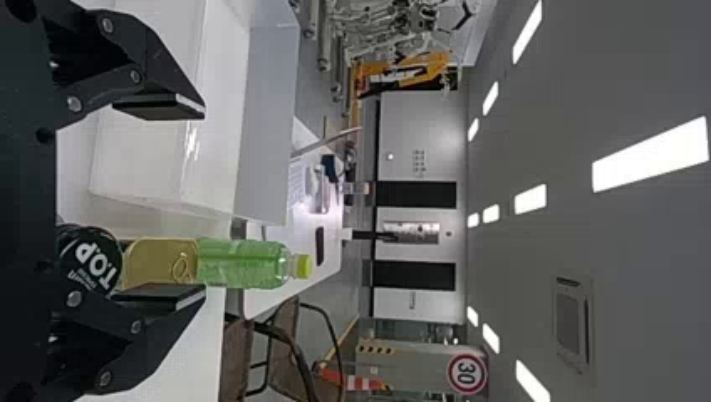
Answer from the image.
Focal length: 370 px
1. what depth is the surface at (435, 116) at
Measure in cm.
763.5 cm
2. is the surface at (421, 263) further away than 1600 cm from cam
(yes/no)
no
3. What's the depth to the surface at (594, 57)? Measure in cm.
332.0 cm
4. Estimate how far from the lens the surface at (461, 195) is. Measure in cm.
749.6 cm
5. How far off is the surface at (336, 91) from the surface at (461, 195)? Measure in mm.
3872 mm
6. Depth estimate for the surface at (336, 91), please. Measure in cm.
476.9 cm
